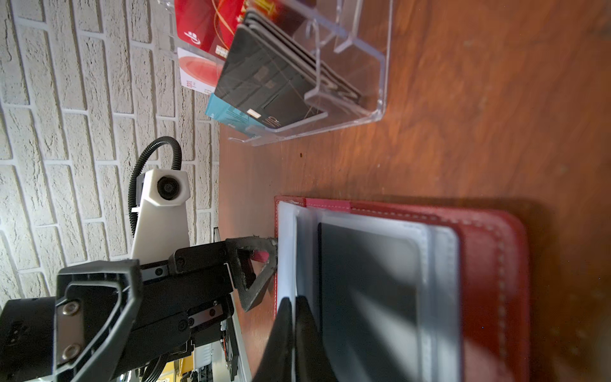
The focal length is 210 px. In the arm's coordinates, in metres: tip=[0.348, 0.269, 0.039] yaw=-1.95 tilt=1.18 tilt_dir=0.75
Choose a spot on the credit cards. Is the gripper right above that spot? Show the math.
Credit cards: at (367, 298)
Going straight down, the gripper lands at: (340, 294)
Gap right in the image ≈ 0.016 m
Gap up in the image ≈ 0.005 m
Image right, in the arm's axes = (cos(yaw), sin(yaw)) = (cos(-1.95), sin(-1.95)) = (-0.370, -0.929)
Image up, in the arm's axes = (-sin(yaw), cos(yaw)) = (0.929, -0.370)
Move = gap right * image right + gap up * image up = 0.016 * (-0.370, -0.929) + 0.005 * (0.929, -0.370) = (-0.001, -0.017) m
Goal = tip + move = (0.348, 0.269) + (-0.001, -0.017) = (0.347, 0.252) m
Length of the move = sqrt((-0.001)^2 + (-0.017)^2) = 0.017 m
Lined up (within 0.02 m)? 0.017 < 0.02, so yes
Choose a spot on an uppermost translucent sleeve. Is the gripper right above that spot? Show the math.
Uppermost translucent sleeve: at (375, 280)
Going straight down, the gripper lands at: (340, 294)
Gap right in the image ≈ 0.021 m
Gap up in the image ≈ 0.015 m
Image right, in the arm's axes = (cos(yaw), sin(yaw)) = (cos(-1.95), sin(-1.95)) = (-0.370, -0.929)
Image up, in the arm's axes = (-sin(yaw), cos(yaw)) = (0.929, -0.370)
Move = gap right * image right + gap up * image up = 0.021 * (-0.370, -0.929) + 0.015 * (0.929, -0.370) = (0.006, -0.025) m
Goal = tip + move = (0.348, 0.269) + (0.006, -0.025) = (0.354, 0.244) m
Length of the move = sqrt(0.006^2 + (-0.025)^2) = 0.026 m
Lined up (within 0.02 m)? 0.026 >= 0.02, so no
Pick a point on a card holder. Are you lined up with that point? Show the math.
Card holder: at (489, 264)
Going straight down, the gripper lands at: (340, 294)
Gap right in the image ≈ 0.055 m
Gap up in the image ≈ 0.033 m
Image right, in the arm's axes = (cos(yaw), sin(yaw)) = (cos(-1.95), sin(-1.95)) = (-0.370, -0.929)
Image up, in the arm's axes = (-sin(yaw), cos(yaw)) = (0.929, -0.370)
Move = gap right * image right + gap up * image up = 0.055 * (-0.370, -0.929) + 0.033 * (0.929, -0.370) = (0.010, -0.063) m
Goal = tip + move = (0.348, 0.269) + (0.010, -0.063) = (0.358, 0.206) m
Length of the move = sqrt(0.010^2 + (-0.063)^2) = 0.064 m
Lined up (within 0.02 m)? 0.064 >= 0.02, so no
